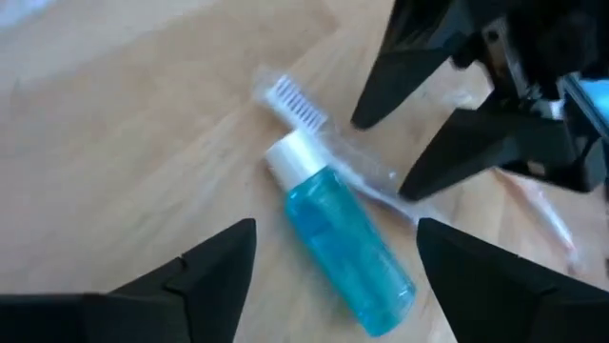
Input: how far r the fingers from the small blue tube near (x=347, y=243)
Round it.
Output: 2 centimeters
